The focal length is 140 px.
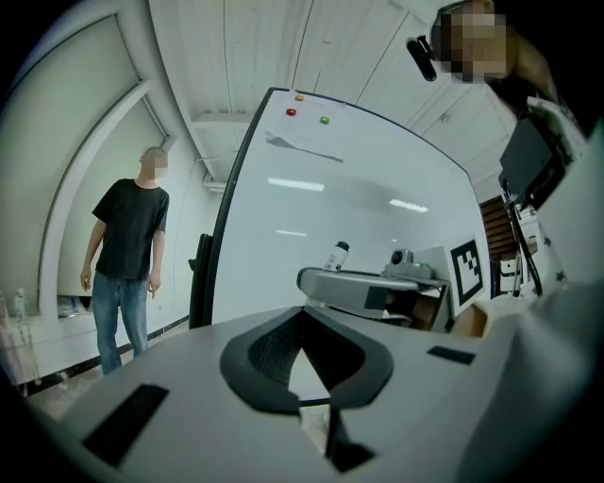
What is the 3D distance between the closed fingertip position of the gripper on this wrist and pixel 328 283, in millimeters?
23

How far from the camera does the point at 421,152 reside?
453mm

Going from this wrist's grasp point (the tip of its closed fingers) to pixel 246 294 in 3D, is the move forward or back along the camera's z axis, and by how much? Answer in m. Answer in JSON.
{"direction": "forward", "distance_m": 0.121}

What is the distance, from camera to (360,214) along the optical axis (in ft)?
1.008

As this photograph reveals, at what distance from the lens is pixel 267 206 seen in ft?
0.885

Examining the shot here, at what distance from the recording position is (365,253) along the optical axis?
0.957ft

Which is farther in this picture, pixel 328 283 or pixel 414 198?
pixel 414 198

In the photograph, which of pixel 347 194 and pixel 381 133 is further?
pixel 381 133

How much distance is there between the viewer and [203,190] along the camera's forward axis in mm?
2457

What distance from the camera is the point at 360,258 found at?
28.7 cm

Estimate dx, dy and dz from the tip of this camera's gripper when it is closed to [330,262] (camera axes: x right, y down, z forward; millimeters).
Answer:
(19, -32, 22)

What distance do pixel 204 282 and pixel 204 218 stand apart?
319.4 cm

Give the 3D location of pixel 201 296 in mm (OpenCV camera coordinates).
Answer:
(-172, 97, 205)

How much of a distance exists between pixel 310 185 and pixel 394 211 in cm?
22.9

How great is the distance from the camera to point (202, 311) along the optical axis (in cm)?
20.1

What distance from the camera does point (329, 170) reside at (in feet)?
1.040

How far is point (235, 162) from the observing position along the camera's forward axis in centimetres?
27.4

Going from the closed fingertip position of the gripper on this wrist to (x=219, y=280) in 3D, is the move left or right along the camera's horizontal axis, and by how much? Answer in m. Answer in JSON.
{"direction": "left", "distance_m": 0.153}

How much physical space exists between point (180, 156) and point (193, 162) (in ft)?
1.267

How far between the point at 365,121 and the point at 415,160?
0.242m

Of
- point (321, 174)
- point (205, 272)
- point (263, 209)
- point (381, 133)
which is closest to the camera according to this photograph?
point (205, 272)

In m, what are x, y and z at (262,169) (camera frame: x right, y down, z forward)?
(-0.085, -0.154, 0.284)

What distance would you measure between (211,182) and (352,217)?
10.793 ft

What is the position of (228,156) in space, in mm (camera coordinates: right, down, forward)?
(-1270, -1457, 2096)

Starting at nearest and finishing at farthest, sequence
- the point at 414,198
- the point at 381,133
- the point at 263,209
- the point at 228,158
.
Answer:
the point at 263,209 → the point at 414,198 → the point at 381,133 → the point at 228,158

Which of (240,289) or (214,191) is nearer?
(240,289)

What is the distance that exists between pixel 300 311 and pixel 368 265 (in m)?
0.238
